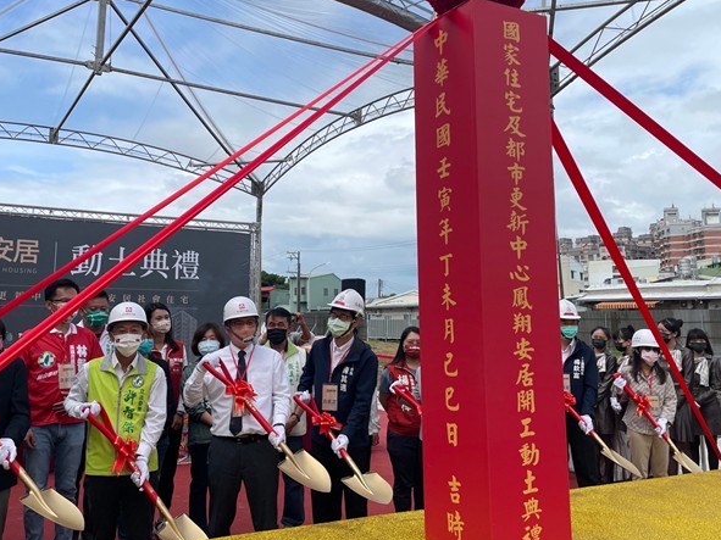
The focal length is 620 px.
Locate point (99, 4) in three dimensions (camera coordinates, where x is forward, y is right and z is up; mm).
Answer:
(6422, -2763, 2815)

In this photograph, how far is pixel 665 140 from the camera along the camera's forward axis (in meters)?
2.10

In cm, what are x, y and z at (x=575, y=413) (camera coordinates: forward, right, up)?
(369, 125, -83)

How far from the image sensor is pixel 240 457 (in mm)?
2853

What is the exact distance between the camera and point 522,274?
1689mm

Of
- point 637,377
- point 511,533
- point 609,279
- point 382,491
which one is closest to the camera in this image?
point 511,533

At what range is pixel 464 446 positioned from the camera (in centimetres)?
166

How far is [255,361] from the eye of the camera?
2982 millimetres

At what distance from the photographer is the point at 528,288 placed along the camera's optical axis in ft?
5.59

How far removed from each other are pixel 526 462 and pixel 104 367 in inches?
78.6

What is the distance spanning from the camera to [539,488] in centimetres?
168

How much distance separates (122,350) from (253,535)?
1332 mm

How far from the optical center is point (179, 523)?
2.47 m

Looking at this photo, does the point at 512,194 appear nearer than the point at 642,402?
Yes

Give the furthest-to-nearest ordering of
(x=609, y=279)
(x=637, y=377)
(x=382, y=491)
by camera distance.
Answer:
(x=609, y=279)
(x=637, y=377)
(x=382, y=491)

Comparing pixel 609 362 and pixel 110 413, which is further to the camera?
pixel 609 362

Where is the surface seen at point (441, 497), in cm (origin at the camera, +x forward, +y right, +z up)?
(174, 22, -62)

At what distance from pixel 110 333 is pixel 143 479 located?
721mm

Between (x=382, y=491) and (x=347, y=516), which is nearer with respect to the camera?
(x=382, y=491)

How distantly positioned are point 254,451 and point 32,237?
4630mm

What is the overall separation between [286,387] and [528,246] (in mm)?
1639

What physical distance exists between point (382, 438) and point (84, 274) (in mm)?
3840

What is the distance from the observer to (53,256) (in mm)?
6411
